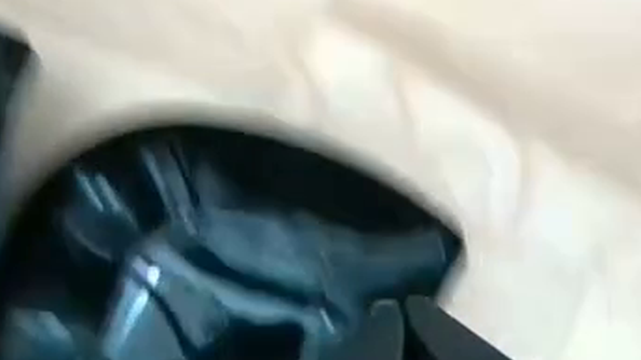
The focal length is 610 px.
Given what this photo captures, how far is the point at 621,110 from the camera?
0.559 ft

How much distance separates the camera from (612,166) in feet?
0.540

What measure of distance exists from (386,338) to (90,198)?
0.088 m

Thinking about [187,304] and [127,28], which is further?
[127,28]

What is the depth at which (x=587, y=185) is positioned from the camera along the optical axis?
16.2 cm

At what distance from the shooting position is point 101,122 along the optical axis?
0.154 metres

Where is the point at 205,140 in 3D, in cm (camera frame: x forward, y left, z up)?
(14.8, 2.8, 0.9)

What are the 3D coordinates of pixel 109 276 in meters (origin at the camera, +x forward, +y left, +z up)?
(0.136, 0.048, -0.022)

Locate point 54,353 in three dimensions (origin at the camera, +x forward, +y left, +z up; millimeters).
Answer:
(130, 58, -38)

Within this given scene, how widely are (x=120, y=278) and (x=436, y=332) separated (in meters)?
0.079

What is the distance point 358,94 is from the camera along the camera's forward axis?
0.164 metres

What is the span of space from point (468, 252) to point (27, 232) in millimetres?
107

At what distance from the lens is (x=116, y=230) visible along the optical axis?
0.140m

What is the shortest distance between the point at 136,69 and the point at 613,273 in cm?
13.5

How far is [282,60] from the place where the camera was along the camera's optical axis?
165mm

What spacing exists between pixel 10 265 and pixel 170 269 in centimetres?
3.7

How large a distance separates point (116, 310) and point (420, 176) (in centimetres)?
8.1

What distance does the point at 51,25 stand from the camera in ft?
0.530

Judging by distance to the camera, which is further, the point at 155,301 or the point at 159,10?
the point at 159,10

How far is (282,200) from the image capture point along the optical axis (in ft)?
0.478
